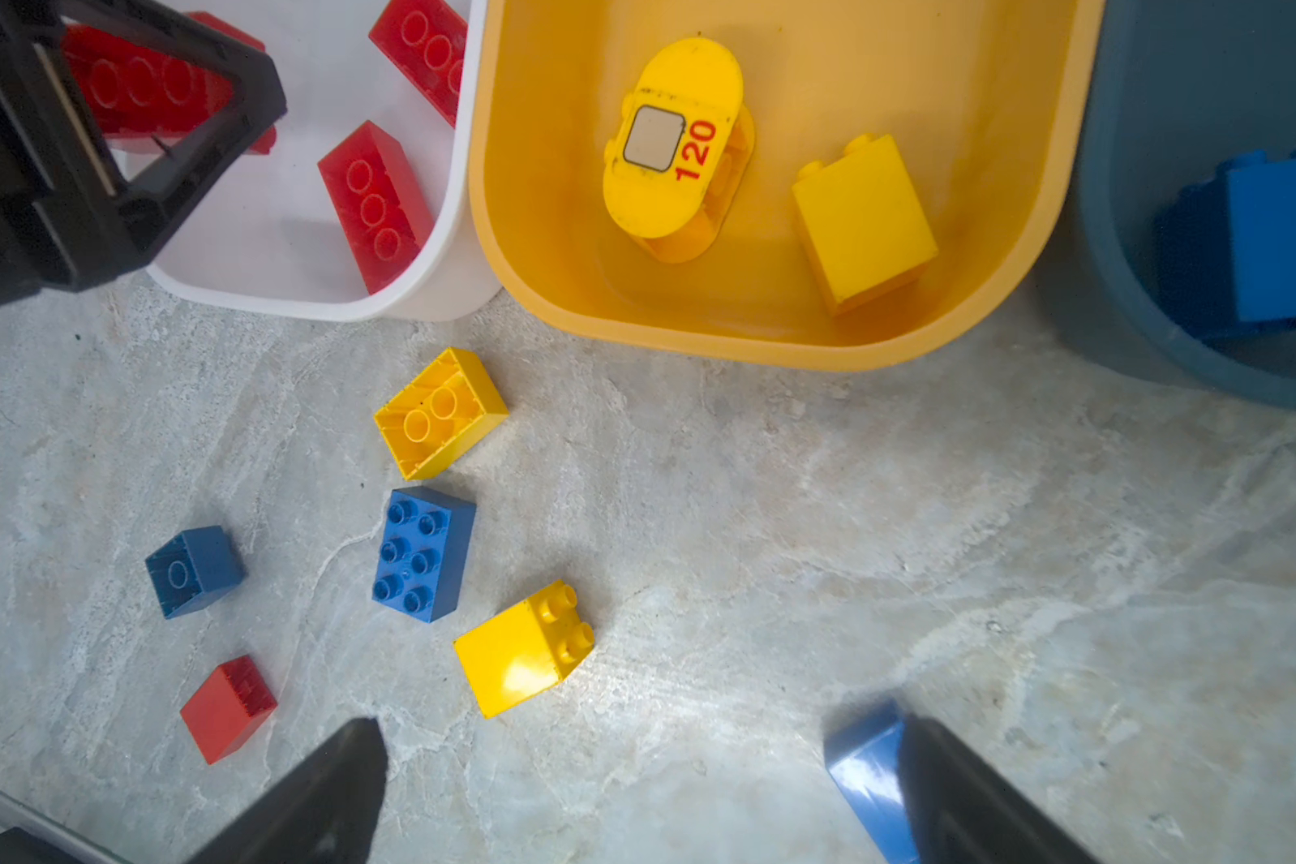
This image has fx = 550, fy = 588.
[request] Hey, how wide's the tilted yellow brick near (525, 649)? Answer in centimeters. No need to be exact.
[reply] 3 cm.
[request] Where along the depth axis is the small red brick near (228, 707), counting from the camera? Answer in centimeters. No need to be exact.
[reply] 27 cm.
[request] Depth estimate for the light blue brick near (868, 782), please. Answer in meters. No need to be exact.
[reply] 0.19 m.
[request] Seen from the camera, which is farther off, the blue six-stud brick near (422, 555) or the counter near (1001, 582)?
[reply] The blue six-stud brick.
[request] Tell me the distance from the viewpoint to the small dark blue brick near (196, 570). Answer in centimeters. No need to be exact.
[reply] 27 cm.
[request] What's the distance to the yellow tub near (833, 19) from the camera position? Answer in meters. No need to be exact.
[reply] 0.20 m.
